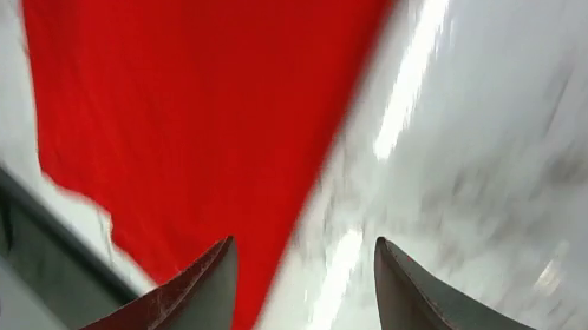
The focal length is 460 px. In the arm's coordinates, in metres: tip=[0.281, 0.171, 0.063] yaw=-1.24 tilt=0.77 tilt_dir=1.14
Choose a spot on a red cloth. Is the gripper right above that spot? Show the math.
Red cloth: at (201, 33)
Going straight down, the gripper lands at: (384, 197)
Offset right in the picture: about -0.093 m
Offset up in the picture: about 0.065 m
Picture right, in the arm's axes = (cos(yaw), sin(yaw)) = (cos(-1.24), sin(-1.24)) = (0.325, -0.946)
Picture up, in the arm's axes = (-sin(yaw), cos(yaw)) = (0.946, 0.325)
Move = offset right * picture right + offset up * picture up = -0.093 * (0.325, -0.946) + 0.065 * (0.946, 0.325) = (0.031, 0.109) m
Target = tip + move = (0.281, 0.171) + (0.031, 0.109) = (0.312, 0.280) m
Distance to move = sqrt(0.031^2 + 0.109^2) = 0.113 m
Lined up (within 0.02 m)? 0.113 >= 0.02, so no
